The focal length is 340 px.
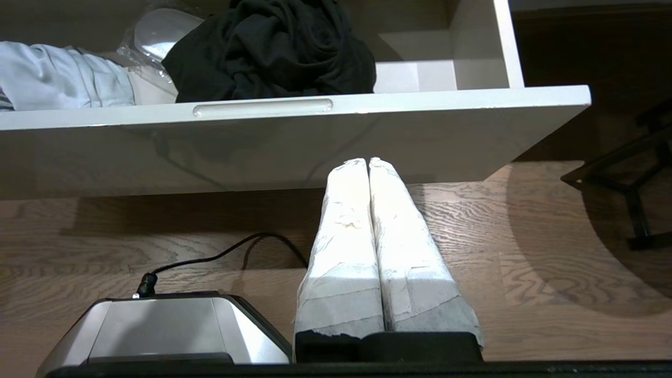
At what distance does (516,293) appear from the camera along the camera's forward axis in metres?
0.80

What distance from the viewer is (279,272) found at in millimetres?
838

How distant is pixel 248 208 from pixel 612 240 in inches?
36.52

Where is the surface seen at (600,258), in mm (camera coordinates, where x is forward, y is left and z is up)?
(827, -652, -164)

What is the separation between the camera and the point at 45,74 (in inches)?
18.52

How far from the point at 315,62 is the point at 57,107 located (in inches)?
15.50

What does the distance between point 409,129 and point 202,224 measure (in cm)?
70.9

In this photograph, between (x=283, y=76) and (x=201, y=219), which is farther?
(x=201, y=219)

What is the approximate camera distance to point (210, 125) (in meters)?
0.30

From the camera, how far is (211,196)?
0.90 m

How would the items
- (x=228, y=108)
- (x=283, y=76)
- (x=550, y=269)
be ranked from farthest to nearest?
1. (x=550, y=269)
2. (x=283, y=76)
3. (x=228, y=108)

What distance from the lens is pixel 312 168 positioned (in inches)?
17.09

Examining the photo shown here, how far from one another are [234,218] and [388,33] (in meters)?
0.58

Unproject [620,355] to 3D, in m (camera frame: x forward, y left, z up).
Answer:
(0.797, -0.677, -0.389)

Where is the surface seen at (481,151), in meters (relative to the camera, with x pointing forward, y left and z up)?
(0.393, -0.168, 0.047)

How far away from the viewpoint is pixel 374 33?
543 mm

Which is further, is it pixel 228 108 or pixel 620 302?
pixel 620 302

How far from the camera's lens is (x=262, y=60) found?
0.38 metres

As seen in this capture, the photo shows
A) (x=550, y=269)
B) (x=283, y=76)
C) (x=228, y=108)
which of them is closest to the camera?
(x=228, y=108)

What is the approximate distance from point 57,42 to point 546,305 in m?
1.12

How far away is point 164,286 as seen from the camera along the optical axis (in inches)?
33.35

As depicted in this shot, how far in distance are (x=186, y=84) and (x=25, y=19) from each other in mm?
390

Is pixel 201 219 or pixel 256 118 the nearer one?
pixel 256 118
